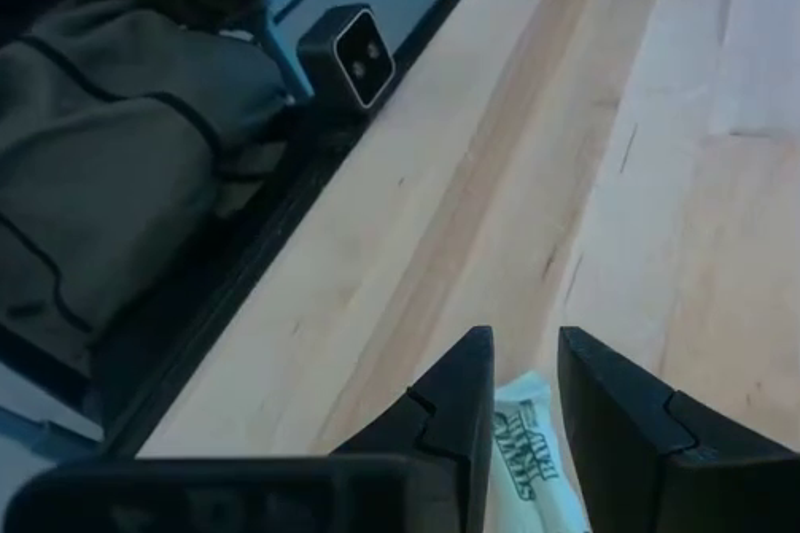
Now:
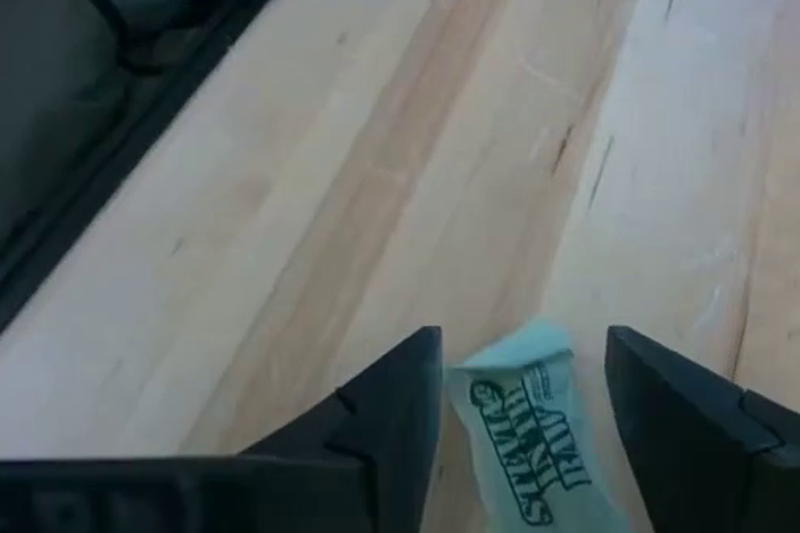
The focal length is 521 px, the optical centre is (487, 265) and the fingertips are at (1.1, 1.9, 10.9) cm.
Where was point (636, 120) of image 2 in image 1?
[599, 243]
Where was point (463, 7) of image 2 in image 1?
[484, 161]
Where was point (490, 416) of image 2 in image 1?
[499, 435]
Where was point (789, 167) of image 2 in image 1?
[696, 276]
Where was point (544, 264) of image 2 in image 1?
[535, 339]
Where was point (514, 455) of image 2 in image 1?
[513, 459]
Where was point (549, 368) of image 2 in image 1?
[536, 406]
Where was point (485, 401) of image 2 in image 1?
[496, 426]
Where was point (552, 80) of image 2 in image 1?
[543, 214]
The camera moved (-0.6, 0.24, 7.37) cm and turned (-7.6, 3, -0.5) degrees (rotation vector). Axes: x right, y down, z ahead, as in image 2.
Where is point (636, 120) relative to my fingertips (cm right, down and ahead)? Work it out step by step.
Match in image 1: (599, 243)
Lens distortion: small
With the camera's turn undone = (599, 243) rotated by (7.6, -3, 0.5) degrees = (573, 174)
Shift in x = 573 - 636 = -63 px
Pixels from centre = 573 - 487 = 86 px
Depth = (focal length * move right - pixels from centre * move ahead) / shift = (521 * (-0.6) - 86 * 7.37) / (-63) = (-312.6 - 633.82) / (-63) = -946.42 / (-63) = 15.0 cm
Right of the camera = (x - centre x) * depth / focal length = (636 - 487) * 15.0 / 521 = 4.3 cm
Down from the camera = (y - centre y) * depth / focal length = (120 - 265) * 15.0 / 521 = -4.2 cm
Offset = (right, down, depth) - fingertips = (4.3, -4.2, 15.0) - (1.1, 1.9, 10.9) = (3.2, -6.1, 4.1) cm
If I closed now, would that point be between the fingertips? no
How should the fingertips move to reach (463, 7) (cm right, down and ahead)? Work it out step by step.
Match in image 1: (484, 161)
Lens distortion: small
With the camera's turn undone = (484, 161) rotated by (7.6, -3, 0.5) degrees = (457, 86)
Shift in y = 86 - 7 = 79 px
Pixels from centre = 86 - 265 = -179 px
Depth = (focal length * move down - pixels from centre * move ahead) / shift = (521 * 0.24 - (-179) * 7.37) / 79 = (125.04 - (-1319.23)) / 79 = 1444.27 / 79 = 18.3 cm
Right of the camera = (x - centre x) * depth / focal length = (463 - 487) * 18.3 / 521 = -0.8 cm
Down from the camera = (y - centre y) * depth / focal length = (7 - 265) * 18.3 / 521 = -9.1 cm
Offset = (right, down, depth) - fingertips = (-0.8, -9.1, 18.3) - (1.1, 1.9, 10.9) = (-1.9, -11.0, 7.4) cm
If I closed now, would that point be between the fingertips? no
